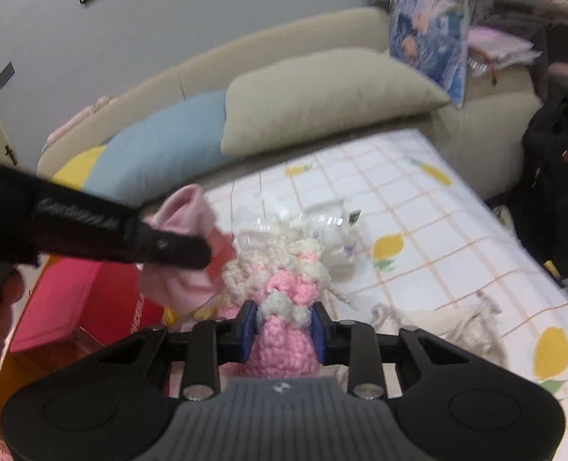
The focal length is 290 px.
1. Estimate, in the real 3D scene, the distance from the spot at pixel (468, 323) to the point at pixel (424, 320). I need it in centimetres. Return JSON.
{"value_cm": 4.5}
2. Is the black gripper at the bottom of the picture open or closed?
Open
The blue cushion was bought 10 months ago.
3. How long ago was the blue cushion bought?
The blue cushion was bought 10 months ago.
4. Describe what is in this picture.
A black gripper faces a fluffy pink and white knitted item and some clear plastic on a white sheet with yellow lemon-like prints, with blue and beige cushions along the back of a couch or bed.
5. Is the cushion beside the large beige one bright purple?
No, it's blue.
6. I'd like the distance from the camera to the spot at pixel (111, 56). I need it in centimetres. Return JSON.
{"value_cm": 106.7}
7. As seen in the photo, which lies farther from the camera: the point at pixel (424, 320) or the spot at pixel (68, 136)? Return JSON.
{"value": "spot at pixel (68, 136)"}
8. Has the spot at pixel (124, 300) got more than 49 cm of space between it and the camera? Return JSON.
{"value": false}
